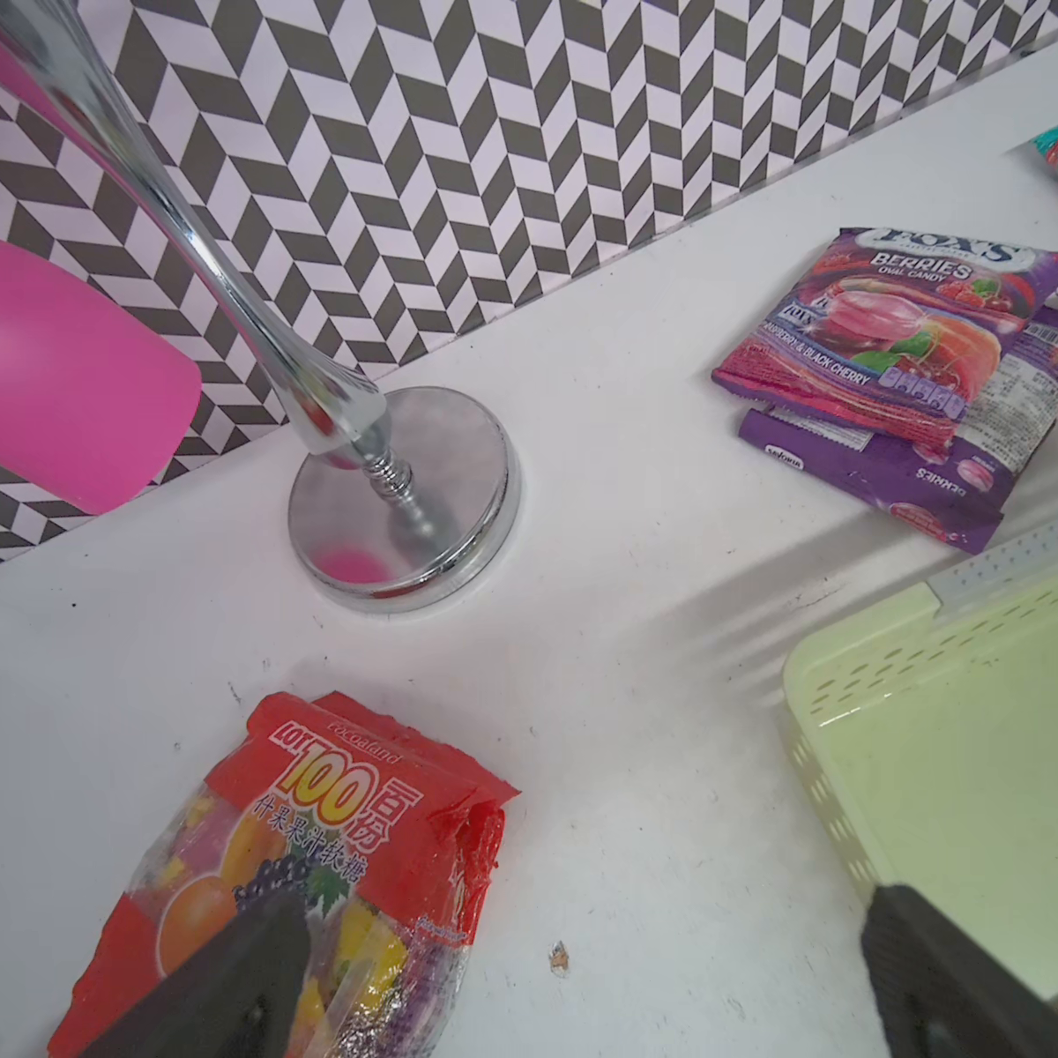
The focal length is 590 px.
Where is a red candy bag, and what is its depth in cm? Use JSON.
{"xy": [317, 843], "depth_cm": 26.4}
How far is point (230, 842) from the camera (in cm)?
27.5
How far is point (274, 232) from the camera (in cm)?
36.8
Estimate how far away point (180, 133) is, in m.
0.316
